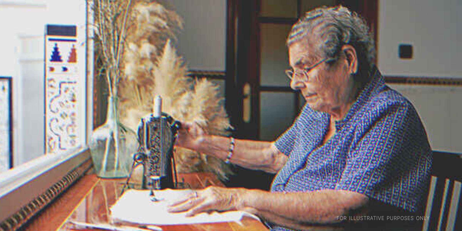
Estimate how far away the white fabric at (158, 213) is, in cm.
90.4
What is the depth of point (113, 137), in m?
1.47
